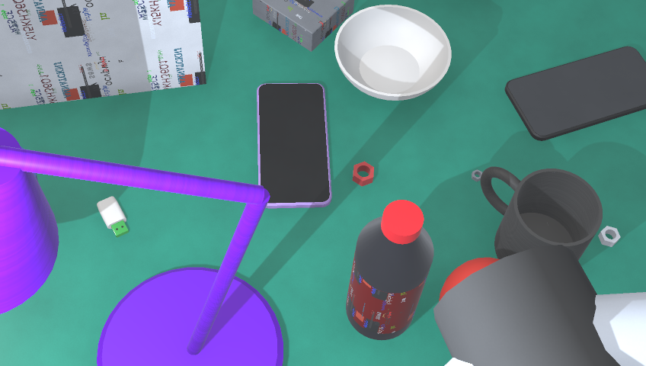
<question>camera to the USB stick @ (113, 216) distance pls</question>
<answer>828 millimetres</answer>
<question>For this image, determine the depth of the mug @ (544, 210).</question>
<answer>852 millimetres</answer>
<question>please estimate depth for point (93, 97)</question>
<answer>904 millimetres</answer>
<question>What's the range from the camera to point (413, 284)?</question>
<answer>699 millimetres</answer>
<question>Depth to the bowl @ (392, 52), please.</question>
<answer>950 millimetres</answer>
